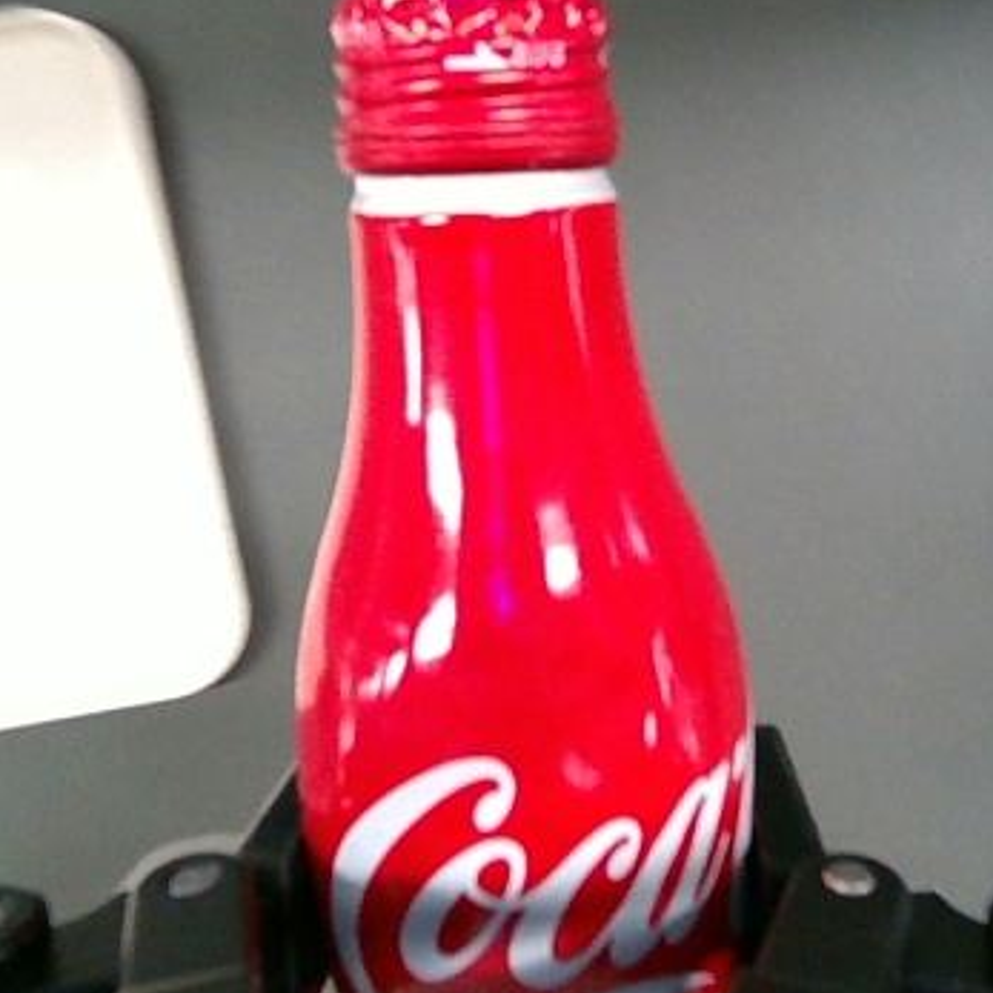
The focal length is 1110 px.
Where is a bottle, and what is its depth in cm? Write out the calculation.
Position in the image: (525, 711)
Endpoints: (327, 526), (696, 526)
Size in pixels = 696 - 327 = 369 px
Real size ≈ 3.6 cm
Depth = focal length × real size / size in pixels = 1110 × 3.6 / 369 = 10.8 cm
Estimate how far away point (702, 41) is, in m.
0.424
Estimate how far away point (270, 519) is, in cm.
43.4
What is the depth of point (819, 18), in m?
0.425
